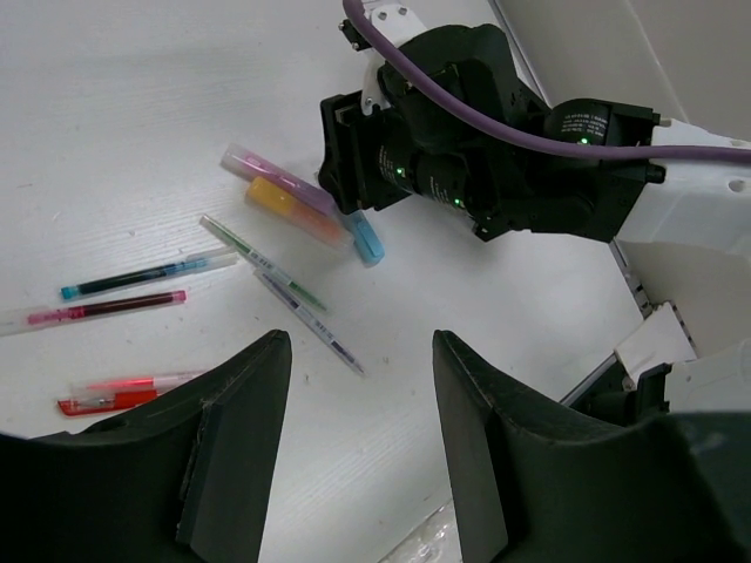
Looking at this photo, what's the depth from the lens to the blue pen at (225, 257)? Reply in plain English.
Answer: Roughly 419 millimetres from the viewpoint.
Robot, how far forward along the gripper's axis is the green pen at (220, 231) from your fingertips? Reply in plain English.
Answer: About 227 millimetres along the axis.
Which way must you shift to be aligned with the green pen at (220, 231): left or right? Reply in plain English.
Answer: The answer is left.
